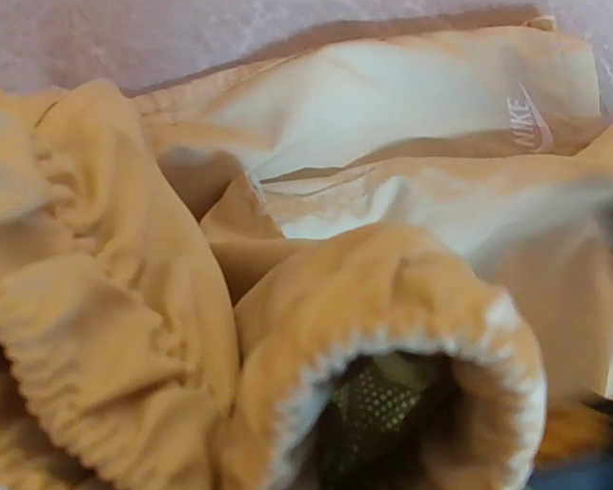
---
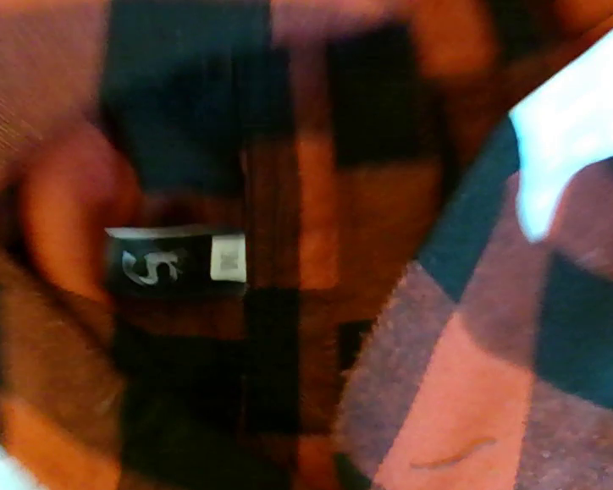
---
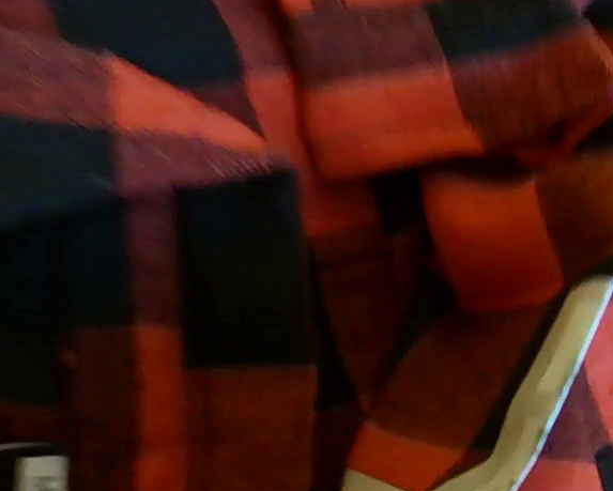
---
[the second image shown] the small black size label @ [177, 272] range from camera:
0.131 meters
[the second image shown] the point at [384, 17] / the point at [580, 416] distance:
0.123 meters
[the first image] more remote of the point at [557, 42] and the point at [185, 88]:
The point at [557, 42]
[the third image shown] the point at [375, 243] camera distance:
0.169 meters
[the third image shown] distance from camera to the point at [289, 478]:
0.129 meters
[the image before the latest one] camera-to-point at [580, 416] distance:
0.141 meters
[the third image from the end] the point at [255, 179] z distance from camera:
0.249 meters
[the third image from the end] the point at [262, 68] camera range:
0.261 meters
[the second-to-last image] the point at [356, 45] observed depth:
0.141 meters
